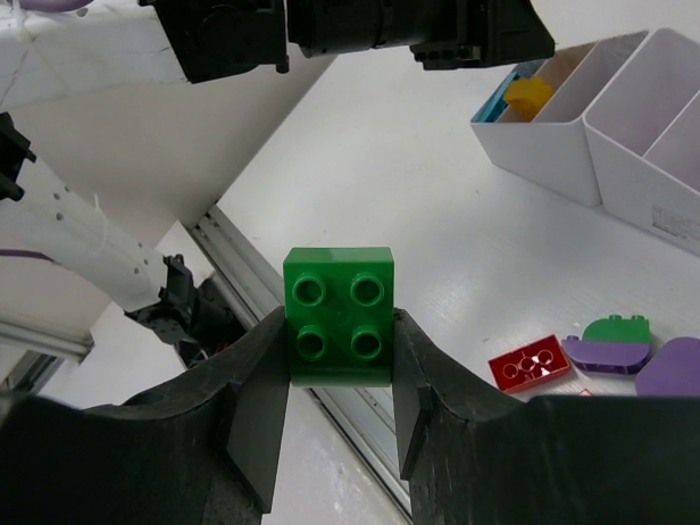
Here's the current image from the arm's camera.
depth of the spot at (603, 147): 32.9 centimetres
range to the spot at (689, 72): 33.7 centimetres
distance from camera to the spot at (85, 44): 28.2 centimetres
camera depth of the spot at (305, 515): 45.8 centimetres
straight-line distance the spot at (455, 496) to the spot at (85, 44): 33.3 centimetres
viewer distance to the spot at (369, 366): 13.2 centimetres
